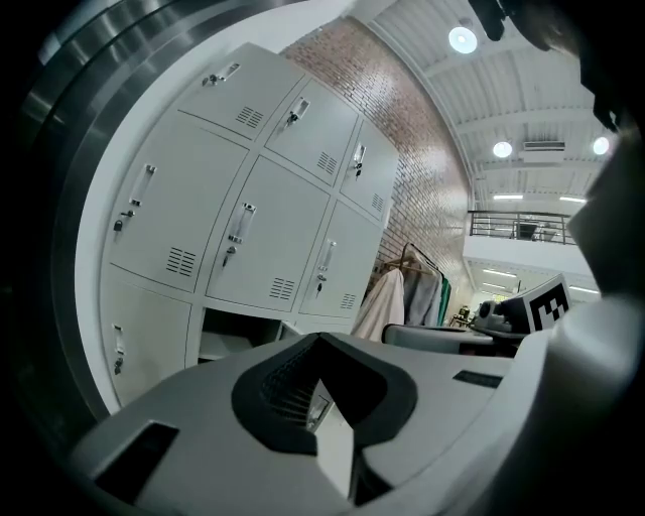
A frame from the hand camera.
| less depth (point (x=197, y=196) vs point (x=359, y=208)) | Point (x=197, y=196) |
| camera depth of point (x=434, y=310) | 104 cm |
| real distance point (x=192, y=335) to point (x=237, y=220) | 35 cm |
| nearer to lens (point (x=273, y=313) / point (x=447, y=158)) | Point (x=273, y=313) |
